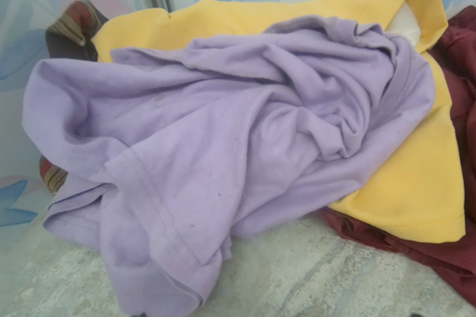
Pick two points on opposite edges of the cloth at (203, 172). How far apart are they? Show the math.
Actual span ≈ 29.1 cm
Opposite edges: (56, 197), (404, 139)
Span in pixels = √((404 - 56)² + (197 - 139)²) = 353 px
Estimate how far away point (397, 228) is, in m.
0.193
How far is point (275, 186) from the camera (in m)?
0.200
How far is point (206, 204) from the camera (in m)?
0.179
